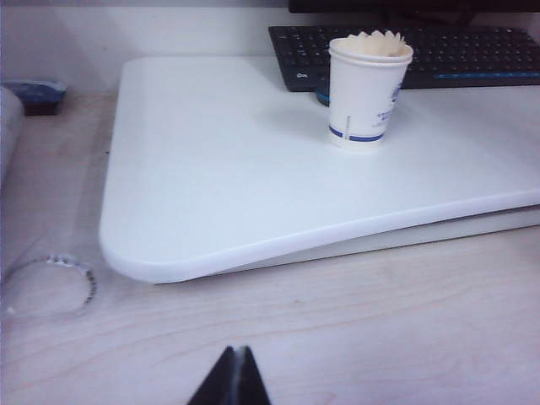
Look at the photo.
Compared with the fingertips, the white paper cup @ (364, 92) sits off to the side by 8 centimeters to the right.
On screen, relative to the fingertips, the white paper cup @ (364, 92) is higher.
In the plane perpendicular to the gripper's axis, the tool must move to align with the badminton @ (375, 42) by 9 centimeters to the right and 4 centimeters up.
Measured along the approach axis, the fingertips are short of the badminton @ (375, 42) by 31 centimeters.
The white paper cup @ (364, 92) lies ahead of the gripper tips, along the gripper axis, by 27 centimeters.
